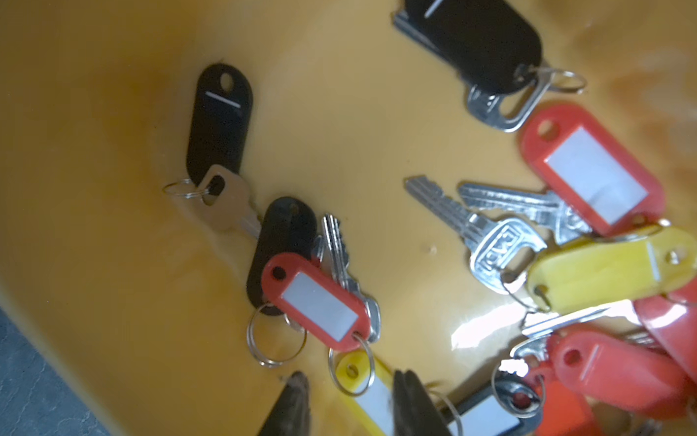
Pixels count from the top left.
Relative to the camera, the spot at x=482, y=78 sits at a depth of 10.4 cm.
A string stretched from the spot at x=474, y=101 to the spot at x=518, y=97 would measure 1.4 cm.
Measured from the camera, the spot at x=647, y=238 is 10.7 cm away.
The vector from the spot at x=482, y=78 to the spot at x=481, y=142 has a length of 2.0 cm.
